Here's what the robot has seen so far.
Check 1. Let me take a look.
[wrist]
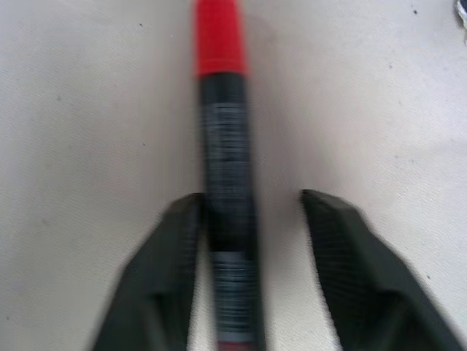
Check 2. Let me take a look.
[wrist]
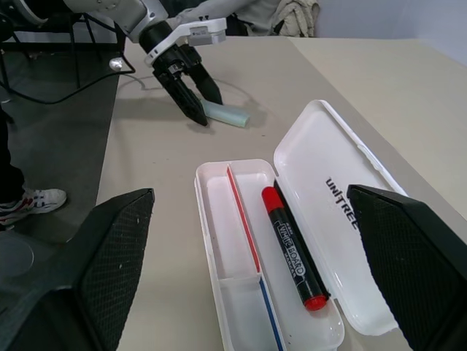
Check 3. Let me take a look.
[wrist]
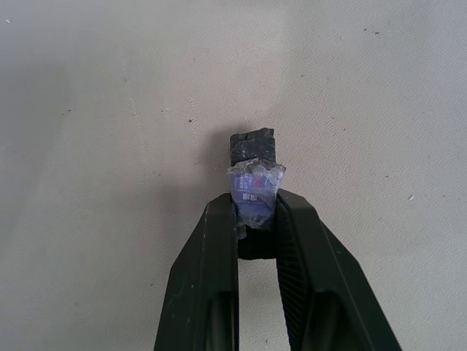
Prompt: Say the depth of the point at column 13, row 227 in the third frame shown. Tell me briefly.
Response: Roughly 4.4 inches.

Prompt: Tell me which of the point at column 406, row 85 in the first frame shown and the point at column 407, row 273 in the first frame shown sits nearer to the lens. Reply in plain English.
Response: The point at column 407, row 273 in the first frame shown.

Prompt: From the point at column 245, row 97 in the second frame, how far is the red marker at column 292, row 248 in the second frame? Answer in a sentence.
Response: I'd say 10.8 inches.

